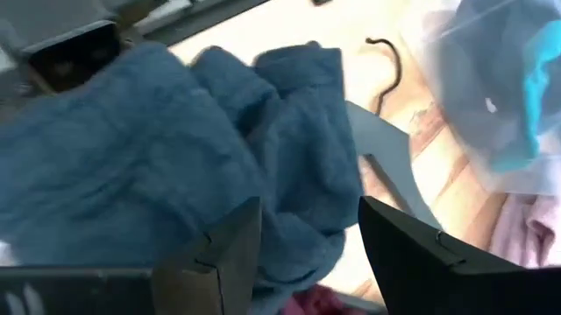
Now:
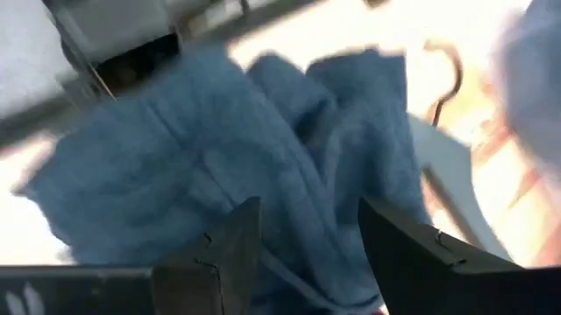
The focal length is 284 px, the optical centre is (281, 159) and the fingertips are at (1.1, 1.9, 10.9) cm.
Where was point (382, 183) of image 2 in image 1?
[321, 171]
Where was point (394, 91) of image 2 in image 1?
[332, 82]
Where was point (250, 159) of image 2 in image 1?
[193, 153]
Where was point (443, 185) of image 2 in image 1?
[383, 170]
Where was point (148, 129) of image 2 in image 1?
[89, 124]
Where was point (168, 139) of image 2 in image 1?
[110, 134]
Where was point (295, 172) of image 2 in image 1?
[238, 164]
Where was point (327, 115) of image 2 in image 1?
[269, 108]
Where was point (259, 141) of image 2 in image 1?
[201, 135]
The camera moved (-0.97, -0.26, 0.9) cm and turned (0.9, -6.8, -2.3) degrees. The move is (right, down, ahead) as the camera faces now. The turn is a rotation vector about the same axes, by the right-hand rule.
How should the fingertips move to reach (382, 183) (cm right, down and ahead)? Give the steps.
In image 1: (321, 171)
Lens distortion: small
Without the rotation = (321, 171) rotated by (-0.9, 6.8, 2.3) degrees = (356, 178)
Disparity in x = 356 - 382 = -26 px
Pixels from centre = 356 - 281 = 75 px
Depth = (focal length × move right - pixels from centre × move ahead) / disparity = (284 × (-0.97) - 75 × 0.9) / (-26) = (-275.48 - 67.5) / (-26) = -342.98 / (-26) = 13.2 cm
Right of the camera = (x - centre x) × depth / focal length = (382 - 281) × 13.2 / 284 = 4.7 cm
Down from the camera = (y - centre y) × depth / focal length = (183 - 159) × 13.2 / 284 = 1.1 cm
From the fingertips = (right, down, depth) - fingertips = (4.7, 1.1, 13.2) - (1.1, 1.9, 10.9) = (3.6, -0.8, 2.3) cm
Would the fingertips close on that exact spot? no
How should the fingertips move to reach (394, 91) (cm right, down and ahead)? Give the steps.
In image 1: (332, 82)
Lens distortion: small
Without the rotation = (332, 82) rotated by (-0.9, 6.8, 2.3) degrees = (371, 87)
Disparity in x = 371 - 394 = -23 px
Pixels from centre = 371 - 281 = 90 px
Depth = (focal length × move right - pixels from centre × move ahead) / disparity = (284 × (-0.97) - 90 × 0.9) / (-23) = (-275.48 - 81) / (-23) = -356.48 / (-23) = 15.5 cm
Right of the camera = (x - centre x) × depth / focal length = (394 - 281) × 15.5 / 284 = 6.2 cm
Down from the camera = (y - centre y) × depth / focal length = (91 - 159) × 15.5 / 284 = -3.7 cm
From the fingertips = (right, down, depth) - fingertips = (6.2, -3.7, 15.5) - (1.1, 1.9, 10.9) = (5.1, -5.6, 4.6) cm
Would the fingertips close on that exact spot? no
